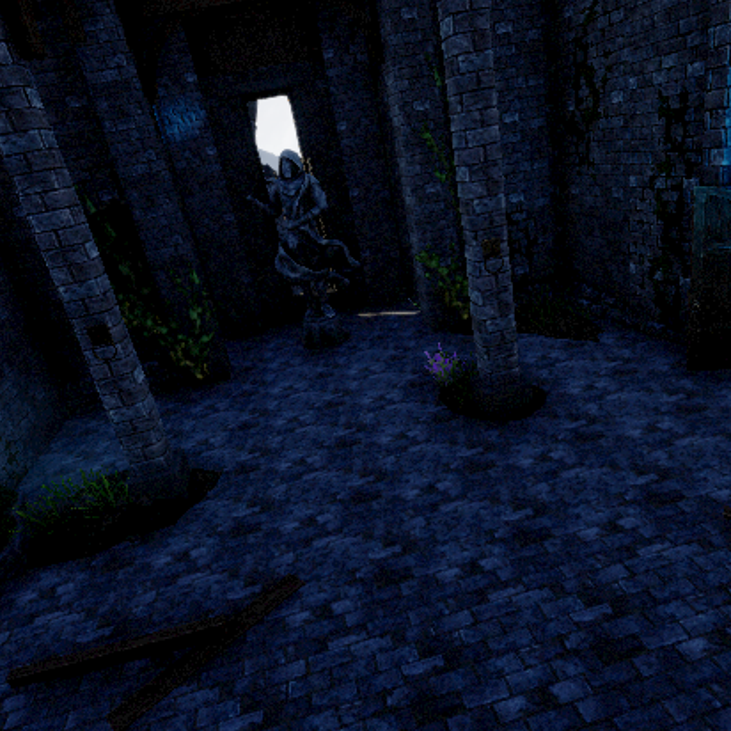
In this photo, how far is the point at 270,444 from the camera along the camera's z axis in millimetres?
8804

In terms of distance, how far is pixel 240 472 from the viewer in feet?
26.7

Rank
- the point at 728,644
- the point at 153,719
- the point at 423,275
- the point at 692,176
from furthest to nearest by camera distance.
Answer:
1. the point at 423,275
2. the point at 692,176
3. the point at 153,719
4. the point at 728,644

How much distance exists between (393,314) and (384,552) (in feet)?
29.3

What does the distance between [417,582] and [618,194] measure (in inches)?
321

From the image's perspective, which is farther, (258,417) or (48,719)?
(258,417)

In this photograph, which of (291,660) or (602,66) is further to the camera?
(602,66)

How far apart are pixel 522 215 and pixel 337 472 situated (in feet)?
24.8

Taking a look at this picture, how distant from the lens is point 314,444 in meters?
8.52

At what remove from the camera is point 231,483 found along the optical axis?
25.9 feet

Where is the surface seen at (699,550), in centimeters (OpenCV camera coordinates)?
(310, 172, 508)

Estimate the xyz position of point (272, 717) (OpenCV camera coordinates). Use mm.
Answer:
(-729, 2771, 4345)

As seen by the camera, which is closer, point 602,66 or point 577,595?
point 577,595

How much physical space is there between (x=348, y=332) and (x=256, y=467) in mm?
5579

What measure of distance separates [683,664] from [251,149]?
13.0 metres

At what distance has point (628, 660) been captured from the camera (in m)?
4.19

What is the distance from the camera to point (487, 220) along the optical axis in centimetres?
727

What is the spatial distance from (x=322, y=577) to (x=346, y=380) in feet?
17.4

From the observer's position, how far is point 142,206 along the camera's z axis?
35.0 feet

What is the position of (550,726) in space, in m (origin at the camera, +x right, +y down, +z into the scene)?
(1.31, 2.55, 3.84)

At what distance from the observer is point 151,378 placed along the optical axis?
11811mm

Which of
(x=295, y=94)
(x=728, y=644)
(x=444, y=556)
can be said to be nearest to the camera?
(x=728, y=644)

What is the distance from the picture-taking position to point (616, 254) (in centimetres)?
1067
